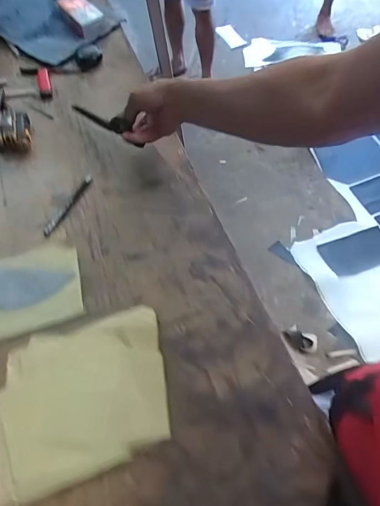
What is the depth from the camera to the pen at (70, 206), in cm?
59.6
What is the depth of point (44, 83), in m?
0.746
